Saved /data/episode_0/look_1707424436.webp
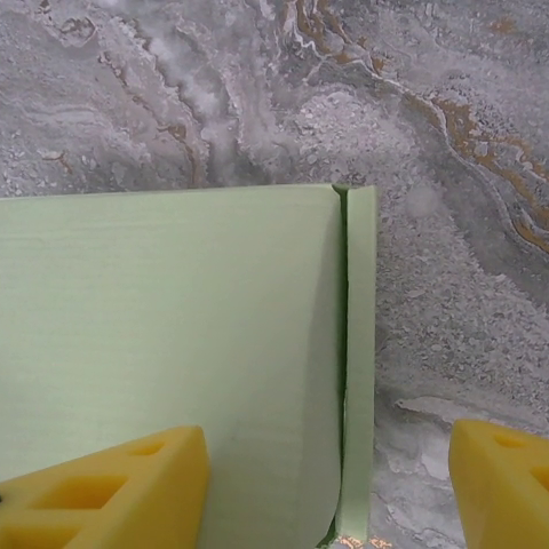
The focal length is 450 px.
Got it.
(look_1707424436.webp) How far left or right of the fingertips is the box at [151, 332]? 48 mm to the left.
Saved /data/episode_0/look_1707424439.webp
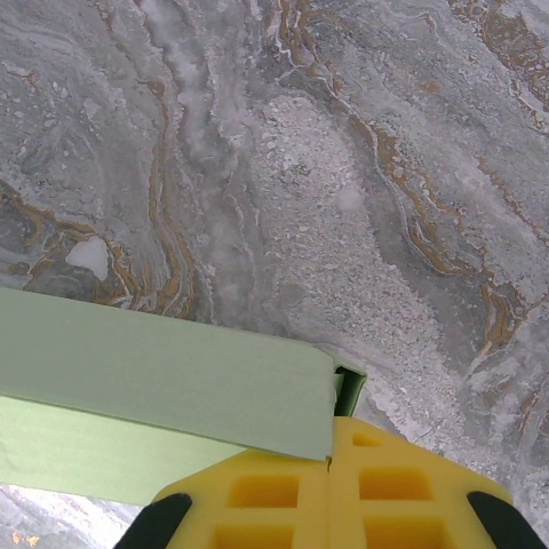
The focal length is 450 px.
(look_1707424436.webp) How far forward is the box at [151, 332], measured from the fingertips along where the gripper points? About 35 mm.
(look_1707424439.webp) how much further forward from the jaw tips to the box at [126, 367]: About 6 mm.
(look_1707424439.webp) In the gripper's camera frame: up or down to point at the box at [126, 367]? Up.
